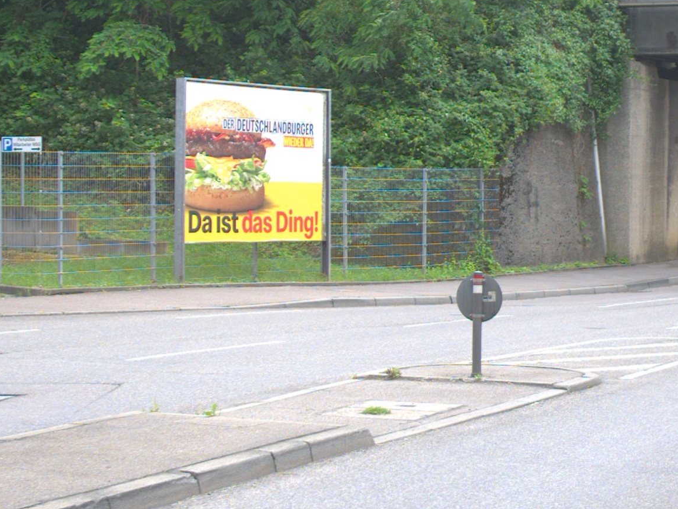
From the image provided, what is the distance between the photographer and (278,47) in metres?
41.6

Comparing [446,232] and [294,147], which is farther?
[446,232]

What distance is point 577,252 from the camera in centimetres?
4163

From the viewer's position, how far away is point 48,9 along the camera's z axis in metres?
44.3

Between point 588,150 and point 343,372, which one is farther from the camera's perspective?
point 588,150

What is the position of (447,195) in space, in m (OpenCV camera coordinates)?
(2.11, -1.15, 39.11)

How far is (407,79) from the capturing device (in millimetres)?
40305

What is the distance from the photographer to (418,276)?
37066 millimetres

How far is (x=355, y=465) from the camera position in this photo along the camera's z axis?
12212mm

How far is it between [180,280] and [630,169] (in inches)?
574

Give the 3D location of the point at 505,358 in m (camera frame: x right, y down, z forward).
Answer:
(1.69, 1.05, 20.42)

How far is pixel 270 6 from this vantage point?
137ft

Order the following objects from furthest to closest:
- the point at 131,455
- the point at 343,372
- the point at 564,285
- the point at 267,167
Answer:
the point at 564,285, the point at 267,167, the point at 343,372, the point at 131,455

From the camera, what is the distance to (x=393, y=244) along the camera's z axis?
127 feet

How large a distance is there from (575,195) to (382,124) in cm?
439

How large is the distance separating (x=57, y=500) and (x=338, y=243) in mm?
25573

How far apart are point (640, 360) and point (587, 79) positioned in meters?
22.0

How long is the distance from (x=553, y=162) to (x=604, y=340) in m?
18.3

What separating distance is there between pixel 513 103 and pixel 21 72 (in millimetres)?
10177

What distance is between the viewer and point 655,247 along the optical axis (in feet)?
144

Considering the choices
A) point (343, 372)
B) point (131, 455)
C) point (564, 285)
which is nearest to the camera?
point (131, 455)

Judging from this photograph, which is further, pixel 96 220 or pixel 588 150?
pixel 588 150

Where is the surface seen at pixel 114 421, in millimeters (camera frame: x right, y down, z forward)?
(-1635, 1207, 14698)
